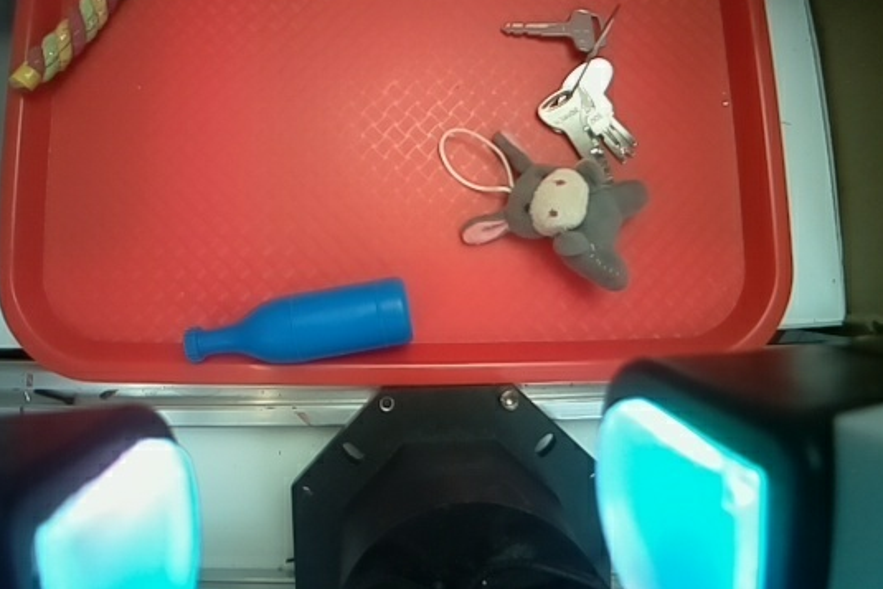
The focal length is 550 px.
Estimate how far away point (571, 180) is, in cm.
26.1
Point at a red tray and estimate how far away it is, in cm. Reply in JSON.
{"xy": [281, 180], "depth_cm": 28.1}
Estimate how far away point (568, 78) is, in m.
0.285
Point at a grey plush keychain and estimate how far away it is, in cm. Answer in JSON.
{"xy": [565, 207], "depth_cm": 25.8}
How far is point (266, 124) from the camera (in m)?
0.283
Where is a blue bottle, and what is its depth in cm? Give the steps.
Position in the image: (306, 320)
Opposite edges: (185, 348), (410, 310)
Size in the image = √((410 − 185)² + (348 − 310)²) = 228 px
Actual size ≈ 11.0 cm
Distance from the camera = focal length × actual size ÷ size in the image = 550 × 11.0 ÷ 228 = 26.5 cm
